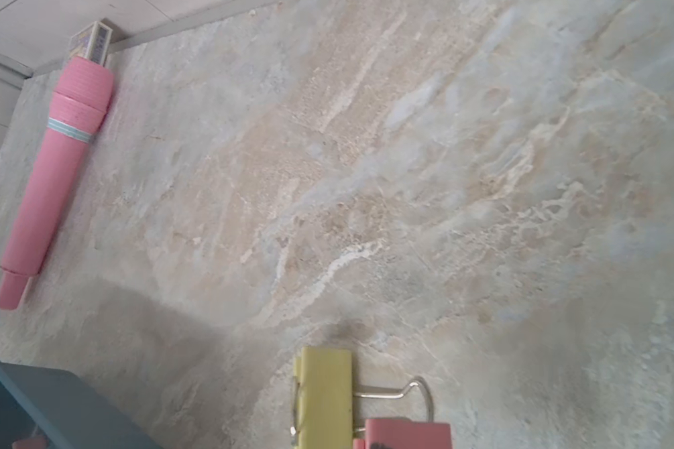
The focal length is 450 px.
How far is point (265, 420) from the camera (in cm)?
23.6
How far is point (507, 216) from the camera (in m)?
0.190
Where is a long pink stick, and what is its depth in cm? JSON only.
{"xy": [84, 89], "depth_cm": 43.0}
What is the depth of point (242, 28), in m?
0.353
